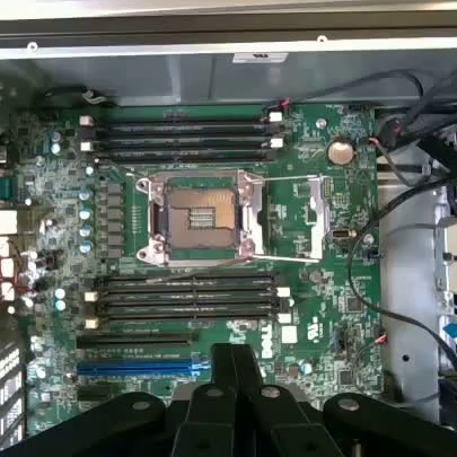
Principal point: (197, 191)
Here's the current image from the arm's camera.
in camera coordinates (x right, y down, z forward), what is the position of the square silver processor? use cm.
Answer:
(0.6, 2.2, 35.7)
